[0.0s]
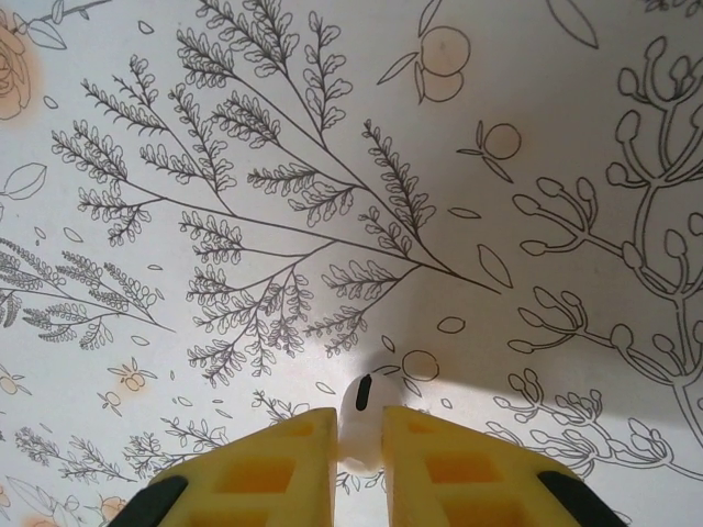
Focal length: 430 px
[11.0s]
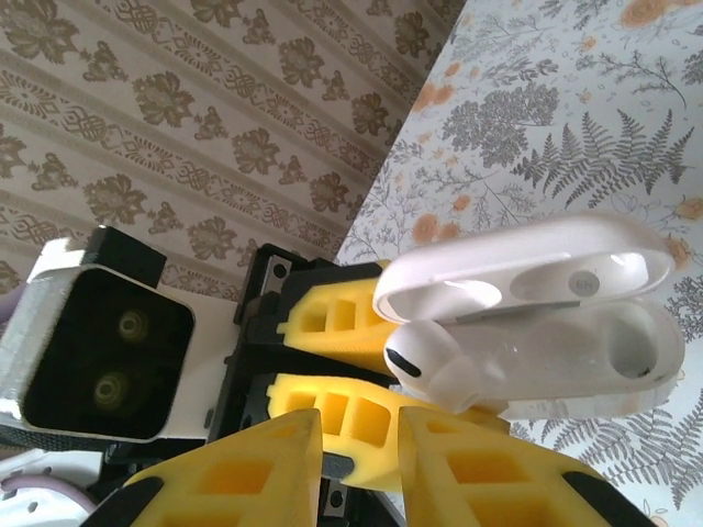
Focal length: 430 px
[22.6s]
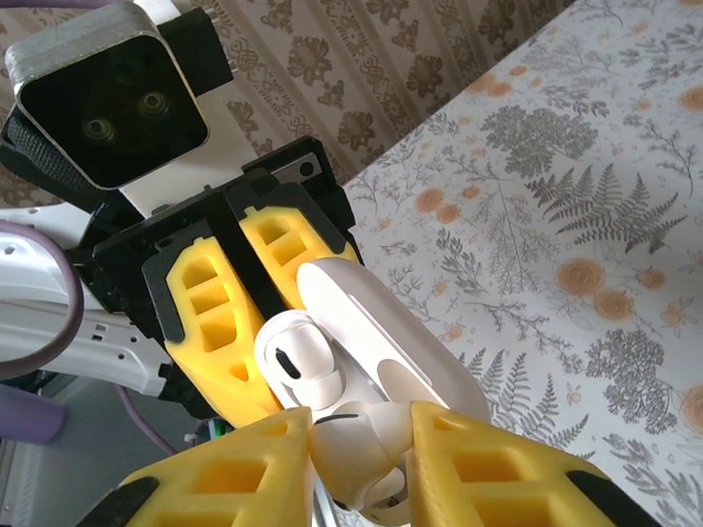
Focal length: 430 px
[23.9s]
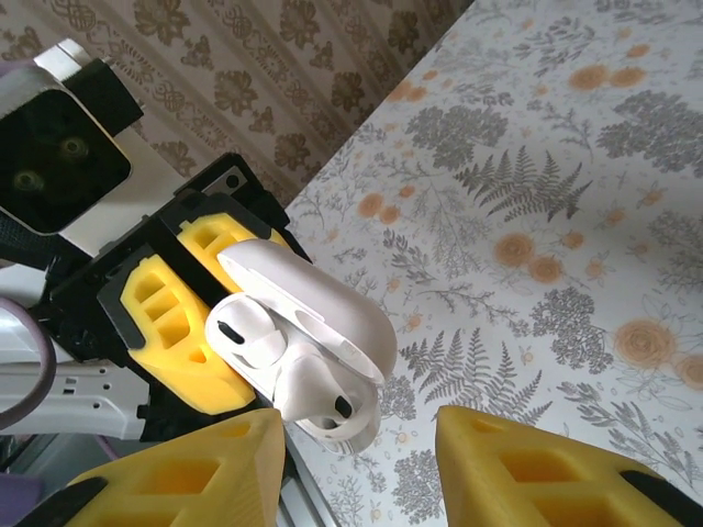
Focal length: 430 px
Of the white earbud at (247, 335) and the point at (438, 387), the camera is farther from the point at (438, 387).
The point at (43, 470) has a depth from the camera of 27 inches.
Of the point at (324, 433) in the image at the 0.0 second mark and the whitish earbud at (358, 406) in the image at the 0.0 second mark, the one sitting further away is the whitish earbud at (358, 406) in the image at the 0.0 second mark.
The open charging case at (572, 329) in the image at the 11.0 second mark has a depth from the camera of 4 inches.
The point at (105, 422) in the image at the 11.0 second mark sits 5 inches from the camera.
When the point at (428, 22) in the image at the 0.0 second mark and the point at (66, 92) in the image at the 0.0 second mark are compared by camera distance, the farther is the point at (66, 92) in the image at the 0.0 second mark.
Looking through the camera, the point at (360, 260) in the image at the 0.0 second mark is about 4 inches away.
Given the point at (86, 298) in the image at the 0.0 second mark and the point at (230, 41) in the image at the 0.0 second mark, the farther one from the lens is the point at (86, 298) in the image at the 0.0 second mark.
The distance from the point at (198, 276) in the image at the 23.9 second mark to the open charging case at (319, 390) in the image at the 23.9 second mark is 3 inches.
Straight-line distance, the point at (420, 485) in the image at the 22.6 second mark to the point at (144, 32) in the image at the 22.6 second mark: 5 inches.
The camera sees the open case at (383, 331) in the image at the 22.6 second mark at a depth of 4 inches.
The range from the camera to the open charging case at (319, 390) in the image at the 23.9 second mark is 4 inches.
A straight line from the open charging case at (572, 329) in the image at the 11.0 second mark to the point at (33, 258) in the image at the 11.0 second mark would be 24 inches long.
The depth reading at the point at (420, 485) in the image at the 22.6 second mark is 3 inches.
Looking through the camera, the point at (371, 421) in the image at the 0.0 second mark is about 4 inches away.
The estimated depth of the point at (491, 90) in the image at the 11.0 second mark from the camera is 21 inches.
